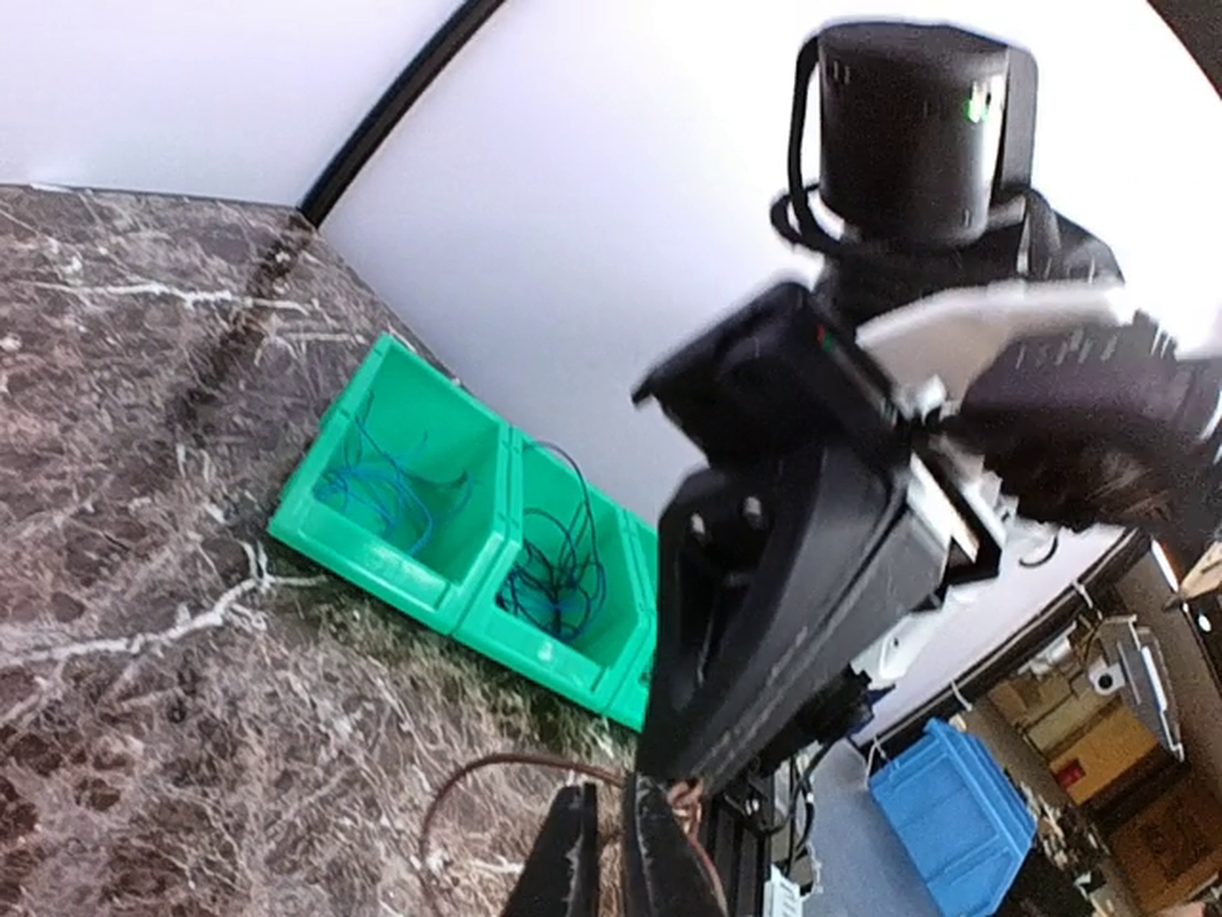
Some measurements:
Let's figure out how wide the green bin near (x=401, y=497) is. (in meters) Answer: roughly 0.132 meters
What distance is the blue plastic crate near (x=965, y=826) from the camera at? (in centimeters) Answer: The blue plastic crate near (x=965, y=826) sits about 56.7 centimeters away.
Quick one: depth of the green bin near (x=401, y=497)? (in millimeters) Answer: Roughly 455 millimeters.
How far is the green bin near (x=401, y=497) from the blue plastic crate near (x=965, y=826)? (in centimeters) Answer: My estimate is 67.3 centimeters.
